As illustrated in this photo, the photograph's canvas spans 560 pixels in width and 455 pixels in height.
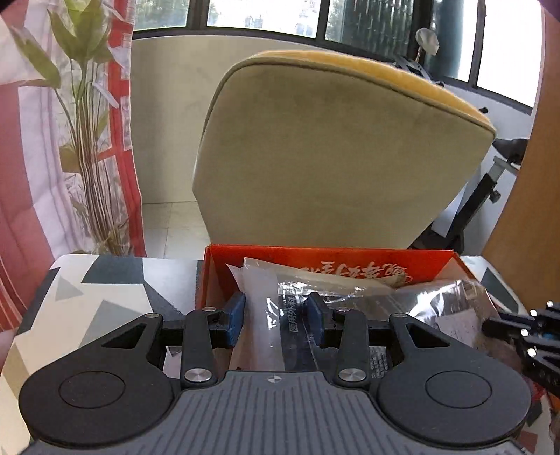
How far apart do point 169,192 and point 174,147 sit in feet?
0.95

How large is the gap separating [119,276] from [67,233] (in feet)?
0.56

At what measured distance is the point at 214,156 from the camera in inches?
11.94

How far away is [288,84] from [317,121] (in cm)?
5.0

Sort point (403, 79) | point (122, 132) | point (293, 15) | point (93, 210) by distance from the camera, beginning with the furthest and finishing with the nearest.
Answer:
1. point (293, 15)
2. point (122, 132)
3. point (93, 210)
4. point (403, 79)

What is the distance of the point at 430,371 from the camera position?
0.06 meters

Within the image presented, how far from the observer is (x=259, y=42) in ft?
3.65

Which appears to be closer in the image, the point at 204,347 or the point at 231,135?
the point at 204,347

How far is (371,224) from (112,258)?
42.4cm

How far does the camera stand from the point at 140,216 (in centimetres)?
72.7

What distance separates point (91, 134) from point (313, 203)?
18.27 inches

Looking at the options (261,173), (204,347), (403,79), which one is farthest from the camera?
(261,173)

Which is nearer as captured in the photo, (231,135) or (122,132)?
(231,135)

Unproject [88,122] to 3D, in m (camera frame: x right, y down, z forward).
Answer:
(-0.375, -0.229, 0.387)

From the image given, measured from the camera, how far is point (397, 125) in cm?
23.9

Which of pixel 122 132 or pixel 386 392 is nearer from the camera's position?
pixel 386 392

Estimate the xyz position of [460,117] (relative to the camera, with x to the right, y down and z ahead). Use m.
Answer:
(0.219, -0.141, 0.229)

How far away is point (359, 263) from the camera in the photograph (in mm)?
270

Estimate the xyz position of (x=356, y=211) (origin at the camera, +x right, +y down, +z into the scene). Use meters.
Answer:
(0.111, -0.034, 0.350)

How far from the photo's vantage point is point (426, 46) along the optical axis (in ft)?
3.83

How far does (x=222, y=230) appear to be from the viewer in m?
0.42

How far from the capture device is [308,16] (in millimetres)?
1168

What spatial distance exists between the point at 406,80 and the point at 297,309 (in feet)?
0.80
